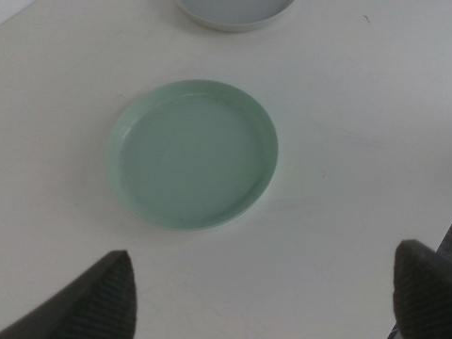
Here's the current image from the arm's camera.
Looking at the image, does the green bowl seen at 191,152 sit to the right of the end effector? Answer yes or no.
no
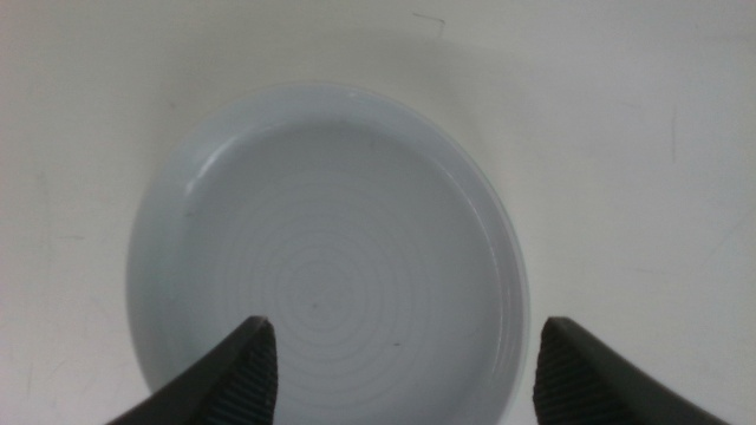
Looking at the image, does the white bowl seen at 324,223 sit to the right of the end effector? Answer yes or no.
no
